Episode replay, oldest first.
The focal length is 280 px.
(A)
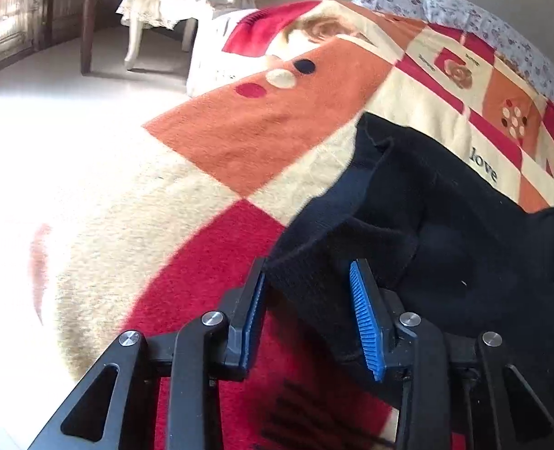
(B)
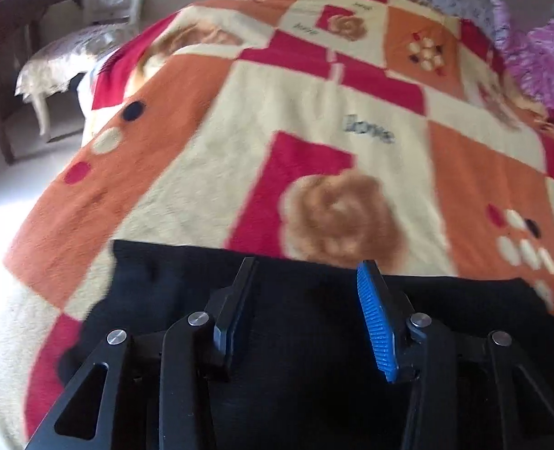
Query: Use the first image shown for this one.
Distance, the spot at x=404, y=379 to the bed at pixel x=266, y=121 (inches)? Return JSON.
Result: {"answer_in": 7.6}
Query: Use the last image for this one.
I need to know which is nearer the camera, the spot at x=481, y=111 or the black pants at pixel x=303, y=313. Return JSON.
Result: {"answer": "black pants at pixel x=303, y=313"}
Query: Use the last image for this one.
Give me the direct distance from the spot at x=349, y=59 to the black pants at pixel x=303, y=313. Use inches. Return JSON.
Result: {"answer_in": 22.1}
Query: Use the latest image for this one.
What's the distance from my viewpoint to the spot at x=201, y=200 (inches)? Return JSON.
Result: {"answer_in": 8.6}
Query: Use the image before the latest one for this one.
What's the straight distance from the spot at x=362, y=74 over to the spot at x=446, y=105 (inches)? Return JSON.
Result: {"answer_in": 5.2}
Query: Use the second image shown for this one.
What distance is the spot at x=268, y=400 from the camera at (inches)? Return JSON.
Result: {"answer_in": 4.3}
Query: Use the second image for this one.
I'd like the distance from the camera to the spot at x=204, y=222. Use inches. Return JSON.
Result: {"answer_in": 8.1}
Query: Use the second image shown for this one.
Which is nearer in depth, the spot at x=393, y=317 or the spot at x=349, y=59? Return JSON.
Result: {"answer": "spot at x=393, y=317"}
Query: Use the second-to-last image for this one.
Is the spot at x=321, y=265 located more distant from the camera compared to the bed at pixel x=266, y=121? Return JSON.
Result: {"answer": false}
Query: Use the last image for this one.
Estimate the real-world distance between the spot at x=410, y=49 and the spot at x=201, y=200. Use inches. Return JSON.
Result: {"answer_in": 27.3}
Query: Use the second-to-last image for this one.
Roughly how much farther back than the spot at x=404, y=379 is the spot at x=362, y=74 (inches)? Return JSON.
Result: {"answer_in": 9.5}
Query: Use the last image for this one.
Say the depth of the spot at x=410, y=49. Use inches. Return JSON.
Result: {"answer_in": 22.5}
